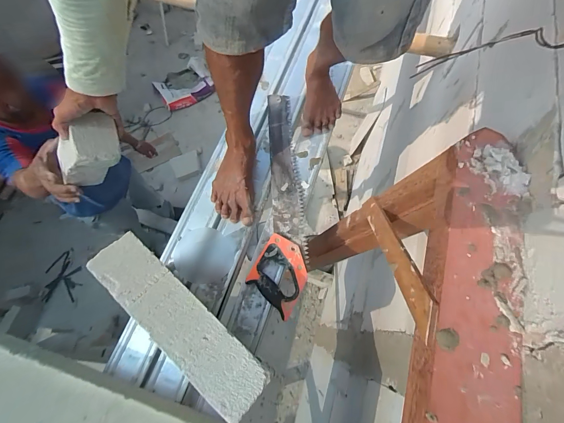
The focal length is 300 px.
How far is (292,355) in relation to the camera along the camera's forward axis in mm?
2236

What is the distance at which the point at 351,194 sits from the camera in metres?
2.675

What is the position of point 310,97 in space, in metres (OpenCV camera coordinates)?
(0.072, -0.290, 0.775)

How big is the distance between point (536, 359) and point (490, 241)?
0.129 m

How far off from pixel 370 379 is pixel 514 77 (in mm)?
747

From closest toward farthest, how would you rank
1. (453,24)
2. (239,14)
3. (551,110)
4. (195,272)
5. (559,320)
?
(559,320) < (239,14) < (551,110) < (195,272) < (453,24)

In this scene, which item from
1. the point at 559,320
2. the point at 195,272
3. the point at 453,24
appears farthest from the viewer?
the point at 453,24

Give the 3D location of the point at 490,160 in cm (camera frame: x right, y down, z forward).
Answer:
(27.9, -6.8, 40.7)

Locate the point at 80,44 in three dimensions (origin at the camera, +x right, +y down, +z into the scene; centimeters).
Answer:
(-27.7, -23.0, 41.8)

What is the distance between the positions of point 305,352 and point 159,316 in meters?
2.057

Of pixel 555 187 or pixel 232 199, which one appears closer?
pixel 555 187

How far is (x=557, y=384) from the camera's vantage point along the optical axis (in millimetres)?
289

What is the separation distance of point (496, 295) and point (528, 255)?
0.231ft

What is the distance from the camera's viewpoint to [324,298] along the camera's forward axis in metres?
2.317

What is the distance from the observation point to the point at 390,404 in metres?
0.650

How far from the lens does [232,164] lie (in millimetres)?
686

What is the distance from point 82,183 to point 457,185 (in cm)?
74.5

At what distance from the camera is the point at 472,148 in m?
0.409

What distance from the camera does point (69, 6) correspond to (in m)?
0.368

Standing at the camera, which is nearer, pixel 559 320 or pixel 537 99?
pixel 559 320

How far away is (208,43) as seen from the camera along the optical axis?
41.3 cm

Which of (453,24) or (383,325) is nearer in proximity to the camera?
(383,325)

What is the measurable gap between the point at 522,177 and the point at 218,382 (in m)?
0.487
